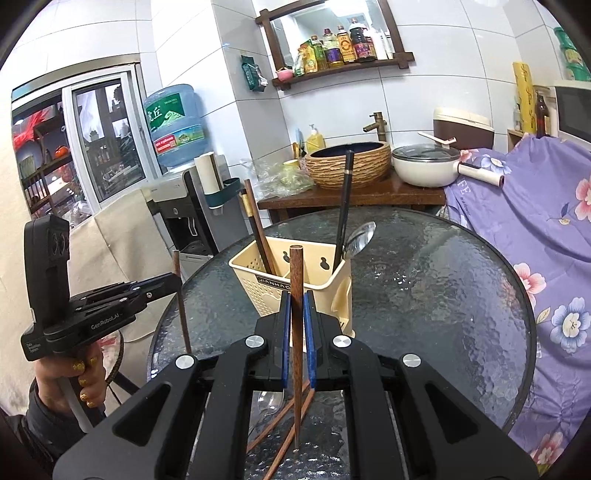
- How far into the scene is the spot at (265, 149), counting from the camera?
Options: 66.1 cm | 108.3 cm
- 108.3 cm
- Tell me the distance between the spot at (315, 344) and the spot at (265, 149).
Options: 234.6 cm | 112.9 cm
- 112.9 cm
- which one closer to camera, the spot at (316, 218) or the spot at (133, 170)?
Options: the spot at (133, 170) | the spot at (316, 218)
- the spot at (316, 218)
- How far from the camera would you say the spot at (205, 130) is?
Options: 151.6 cm | 100.1 cm
- 100.1 cm
- Please tell me the depth of the spot at (315, 344) as seen from the camera.
Options: 7.8 cm | 11.6 cm | 25.5 cm | 17.2 cm
- 7.8 cm
- Say the depth of the spot at (372, 196).
Options: 25.8 cm | 45.0 cm | 78.5 cm
- 78.5 cm
